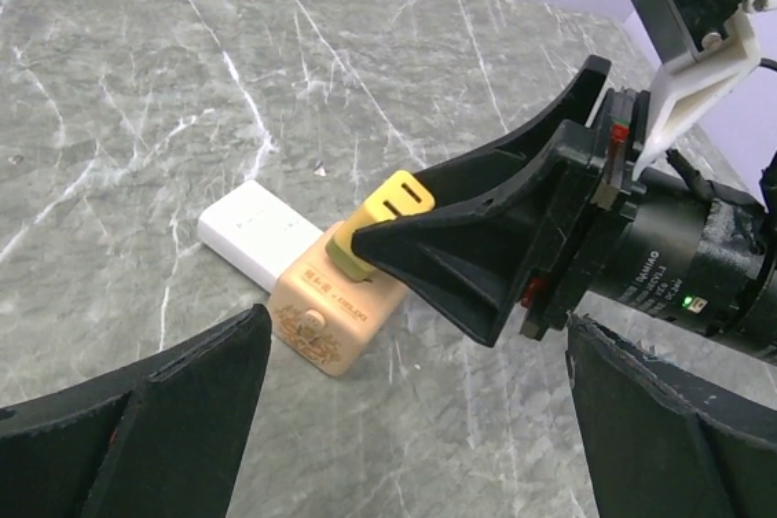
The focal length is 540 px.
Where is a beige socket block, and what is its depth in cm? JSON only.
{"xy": [327, 315], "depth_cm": 27.2}
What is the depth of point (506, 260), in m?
0.216
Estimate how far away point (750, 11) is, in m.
0.148
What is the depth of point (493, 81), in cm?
57.3
